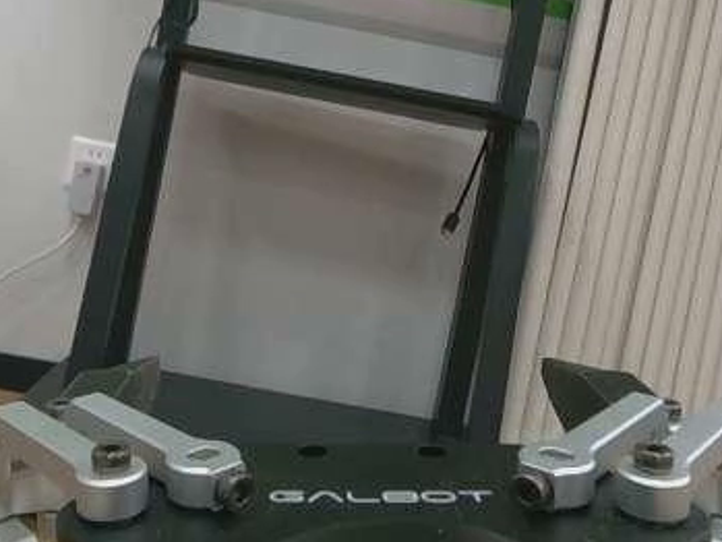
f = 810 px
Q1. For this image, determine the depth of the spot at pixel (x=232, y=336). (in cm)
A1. 135.8 centimeters.

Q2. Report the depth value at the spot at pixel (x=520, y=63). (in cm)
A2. 119.9 centimeters.

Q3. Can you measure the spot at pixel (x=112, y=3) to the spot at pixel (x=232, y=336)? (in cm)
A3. 57.9 centimeters.

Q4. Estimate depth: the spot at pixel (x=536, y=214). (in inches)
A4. 49.8 inches.

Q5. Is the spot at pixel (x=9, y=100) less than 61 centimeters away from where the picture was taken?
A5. No.

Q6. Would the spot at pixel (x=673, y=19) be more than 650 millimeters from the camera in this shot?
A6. Yes.

